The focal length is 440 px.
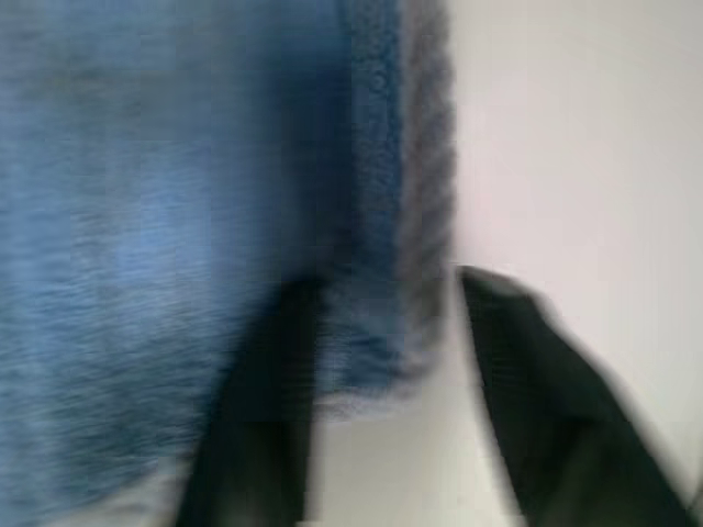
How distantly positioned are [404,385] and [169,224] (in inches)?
2.40

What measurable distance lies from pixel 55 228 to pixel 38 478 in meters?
0.045

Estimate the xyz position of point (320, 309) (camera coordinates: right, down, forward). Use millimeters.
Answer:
(-5, 9, 82)

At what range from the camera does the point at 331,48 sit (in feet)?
0.279

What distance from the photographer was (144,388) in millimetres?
81

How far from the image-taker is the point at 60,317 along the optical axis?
0.249 ft

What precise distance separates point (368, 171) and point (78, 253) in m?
0.056

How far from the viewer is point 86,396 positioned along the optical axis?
78 millimetres

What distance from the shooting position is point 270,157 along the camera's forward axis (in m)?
0.088

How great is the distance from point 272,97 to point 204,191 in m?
0.023

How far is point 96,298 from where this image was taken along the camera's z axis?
7.8 centimetres

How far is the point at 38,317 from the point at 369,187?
0.066 metres

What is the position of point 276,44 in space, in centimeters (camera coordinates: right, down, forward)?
(-1.4, -4.3, 8.5)

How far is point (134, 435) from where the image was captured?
0.081 m

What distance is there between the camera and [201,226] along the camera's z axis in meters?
0.084

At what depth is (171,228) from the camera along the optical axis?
0.082m

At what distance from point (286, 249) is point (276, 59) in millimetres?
38

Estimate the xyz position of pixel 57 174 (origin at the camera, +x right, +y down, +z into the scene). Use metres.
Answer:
(-0.050, -0.015, 0.073)
